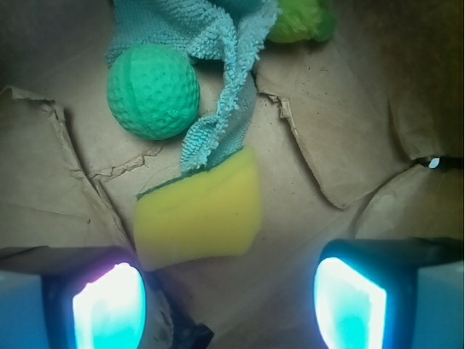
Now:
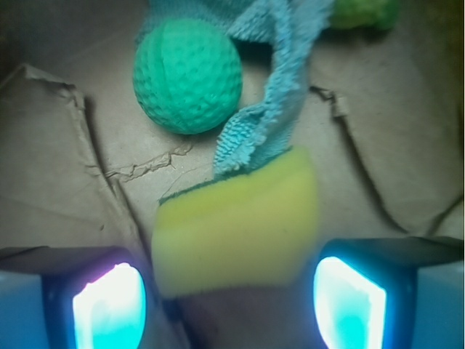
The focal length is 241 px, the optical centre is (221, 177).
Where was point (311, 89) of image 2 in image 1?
[261, 94]
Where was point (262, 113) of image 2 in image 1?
[215, 123]
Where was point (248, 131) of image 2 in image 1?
[206, 135]
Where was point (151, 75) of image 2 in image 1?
[123, 96]
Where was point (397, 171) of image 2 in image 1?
[332, 160]
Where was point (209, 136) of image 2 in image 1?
[175, 139]
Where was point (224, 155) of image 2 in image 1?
[188, 155]
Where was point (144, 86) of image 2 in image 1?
[118, 105]
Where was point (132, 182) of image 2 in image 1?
[112, 181]
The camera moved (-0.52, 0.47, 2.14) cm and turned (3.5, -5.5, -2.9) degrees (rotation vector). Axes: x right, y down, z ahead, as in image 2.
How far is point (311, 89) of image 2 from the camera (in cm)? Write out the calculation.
In image 1: (261, 94)
Lens distortion: small
Corrected for the turn = (261, 94) rotated by (-3.5, 5.5, 2.9) degrees = (288, 111)
Shift in x = 288 - 311 = -23 px
Pixels from centre = 288 - 221 = 67 px
Depth = (focal length * move right - pixels from centre * move ahead) / shift = (241 * (-0.52) - 67 * 2.14) / (-23) = (-125.32 - 143.38) / (-23) = -268.7 / (-23) = 11.7 cm
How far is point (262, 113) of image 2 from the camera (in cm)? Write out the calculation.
In image 1: (215, 123)
Lens distortion: small
Corrected for the turn = (215, 123) rotated by (-3.5, 5.5, 2.9) degrees = (240, 139)
Shift in y = 139 - 113 = 26 px
Pixels from centre = 139 - 177 = -38 px
Depth = (focal length * move down - pixels from centre * move ahead) / shift = (241 * 0.47 - (-38) * 2.14) / 26 = (113.27 - (-81.32)) / 26 = 194.59 / 26 = 7.5 cm
